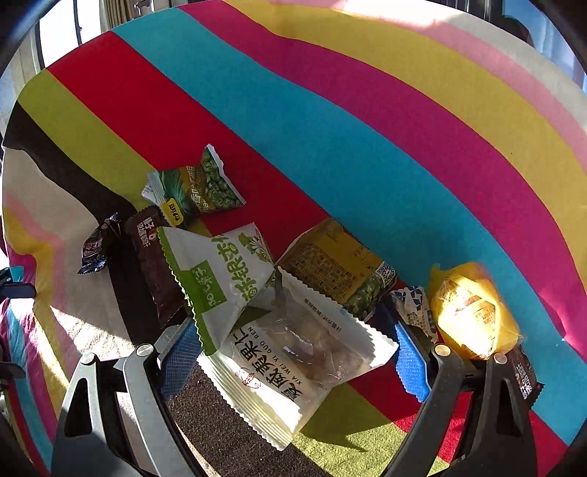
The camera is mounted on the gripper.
Seen from the camera, the yellow packet at <337, 264> lies at a depth of eleven centimetres.
The front-to-back separation from the blue-and-white packet at <415, 305> back to the green pea packet at <198, 190> is four centimetres.
From the look of it, the dark brown bar at <154, 264> is twelve centimetres from the camera.
From the viewpoint of this photo, the white-and-green packet at <220, 275> is nine centimetres away.
Going straight from the green pea packet at <198, 190> to the point at <320, 76> covers twelve centimetres.
In camera coordinates, the point at <320, 76> has a depth of thirteen centimetres.
The image puts the point at <415, 174> at a depth of eleven centimetres.
The image puts the point at <219, 331> at a depth of eight centimetres.
